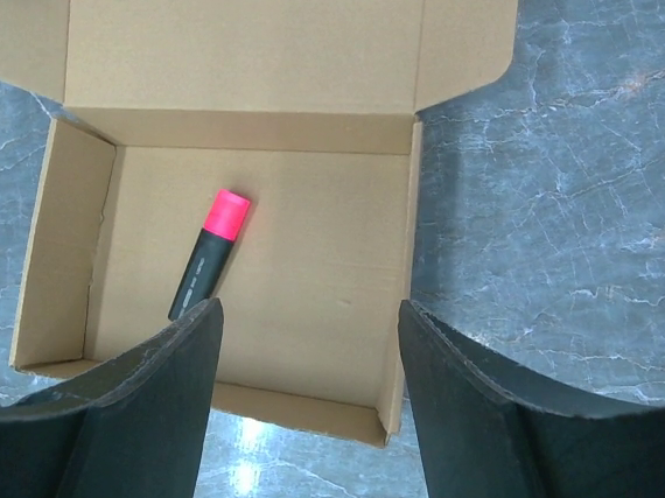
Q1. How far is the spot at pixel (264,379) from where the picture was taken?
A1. Around 327 mm.

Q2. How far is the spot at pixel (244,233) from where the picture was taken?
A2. Around 342 mm.

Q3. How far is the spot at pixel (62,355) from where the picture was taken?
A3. Around 336 mm.

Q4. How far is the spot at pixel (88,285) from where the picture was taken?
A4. Around 358 mm.

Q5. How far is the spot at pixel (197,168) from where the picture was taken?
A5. Around 356 mm.

